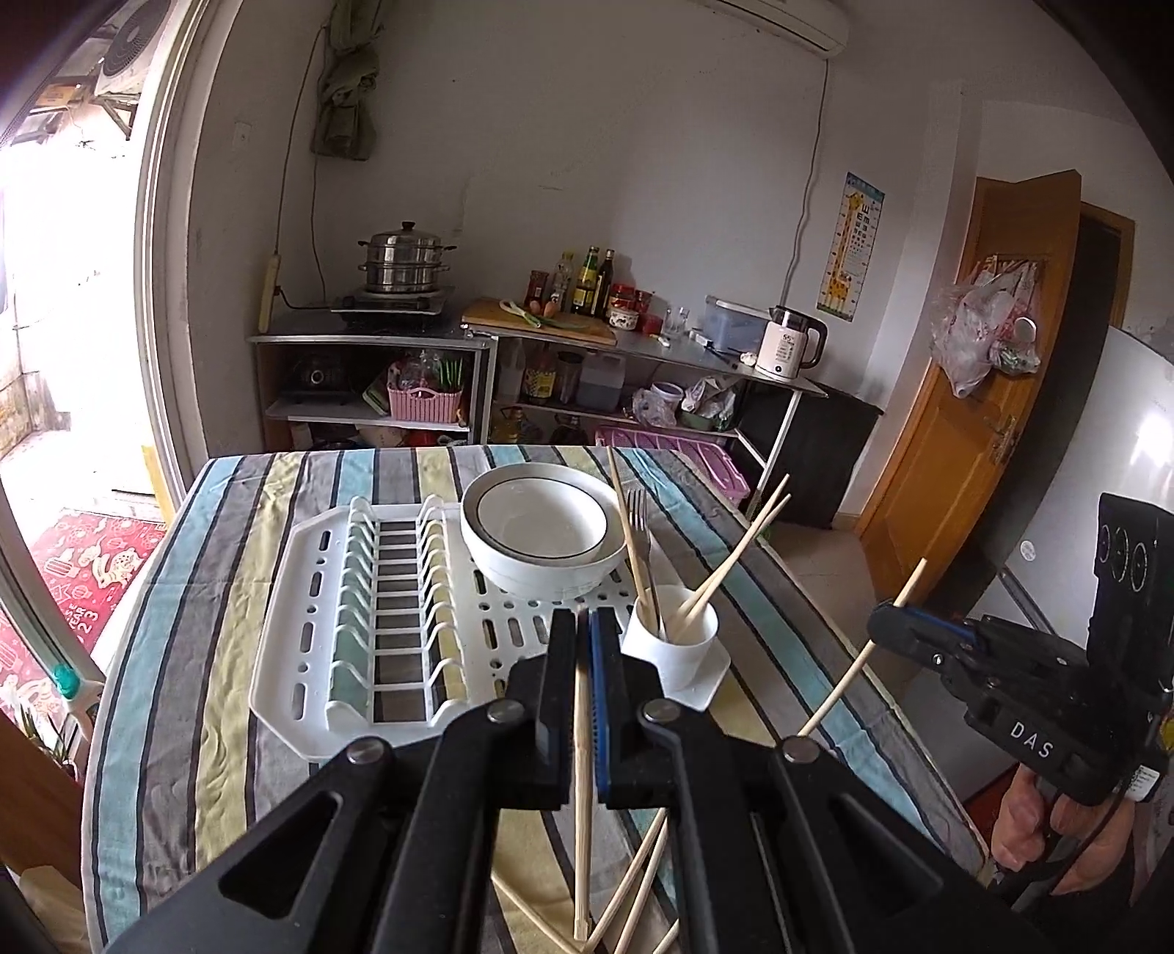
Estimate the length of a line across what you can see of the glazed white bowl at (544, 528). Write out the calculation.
Real span ≈ 11.8 cm
Edges: (476, 515), (606, 520)
Apparent span = √((606 - 476)² + (520 - 515)²) = 130 px
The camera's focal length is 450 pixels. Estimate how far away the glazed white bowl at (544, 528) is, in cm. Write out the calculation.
Distance from the camera = focal length × real span / apparent span = 450 × 11.8 / 130 = 40.8 cm
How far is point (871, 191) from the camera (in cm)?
131.4
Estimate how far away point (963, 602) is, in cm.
130.3
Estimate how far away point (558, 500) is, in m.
0.445
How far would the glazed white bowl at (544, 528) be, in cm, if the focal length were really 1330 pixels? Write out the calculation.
Distance from the camera = focal length × real span / apparent span = 1330 × 11.8 / 130 = 120.7 cm
